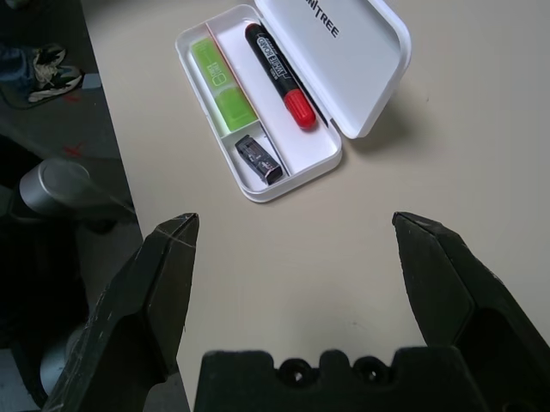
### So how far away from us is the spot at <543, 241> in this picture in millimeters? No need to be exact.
222 mm

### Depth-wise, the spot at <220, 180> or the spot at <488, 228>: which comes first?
the spot at <488, 228>

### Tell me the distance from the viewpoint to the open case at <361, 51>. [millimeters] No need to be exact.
226 mm

